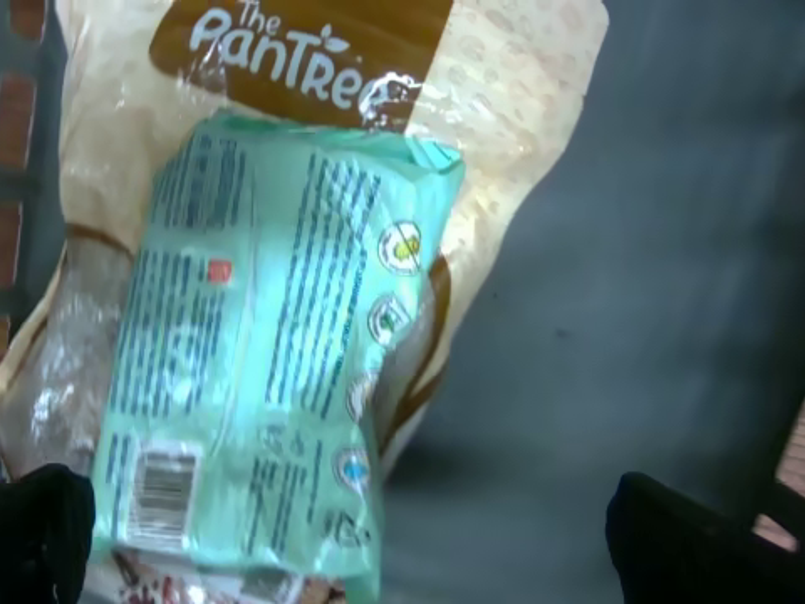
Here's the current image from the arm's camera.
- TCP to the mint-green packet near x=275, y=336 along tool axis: 4 cm
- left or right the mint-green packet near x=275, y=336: left
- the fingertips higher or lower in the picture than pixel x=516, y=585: higher
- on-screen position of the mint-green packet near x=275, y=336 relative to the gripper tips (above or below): above
